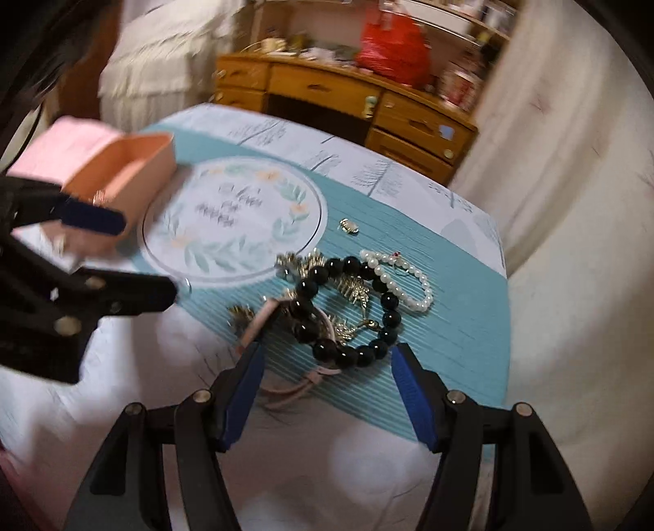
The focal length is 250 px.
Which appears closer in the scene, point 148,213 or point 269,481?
point 269,481

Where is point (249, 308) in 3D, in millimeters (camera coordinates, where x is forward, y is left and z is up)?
(168, 55, -19)

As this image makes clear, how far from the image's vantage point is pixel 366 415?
0.153 m

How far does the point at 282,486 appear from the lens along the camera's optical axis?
0.115 meters

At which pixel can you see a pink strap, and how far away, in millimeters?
(261, 322), 149 millimeters

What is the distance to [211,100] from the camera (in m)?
0.939

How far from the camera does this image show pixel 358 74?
2.167 ft

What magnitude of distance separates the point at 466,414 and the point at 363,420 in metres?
0.104

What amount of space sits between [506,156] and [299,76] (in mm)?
812

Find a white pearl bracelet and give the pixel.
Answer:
(404, 278)

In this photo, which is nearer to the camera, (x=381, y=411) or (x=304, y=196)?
(x=381, y=411)

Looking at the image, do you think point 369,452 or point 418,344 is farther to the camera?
point 418,344

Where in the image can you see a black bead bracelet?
(348, 310)

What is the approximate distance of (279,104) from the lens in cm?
86.5

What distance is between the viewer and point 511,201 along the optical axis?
38.9cm

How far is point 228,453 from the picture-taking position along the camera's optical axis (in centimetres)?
12.0

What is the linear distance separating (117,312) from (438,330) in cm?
22.7

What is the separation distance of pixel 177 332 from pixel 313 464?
131mm

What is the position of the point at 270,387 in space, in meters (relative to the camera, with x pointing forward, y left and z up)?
(0.152, 0.038, -0.070)

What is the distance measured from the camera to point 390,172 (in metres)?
0.347
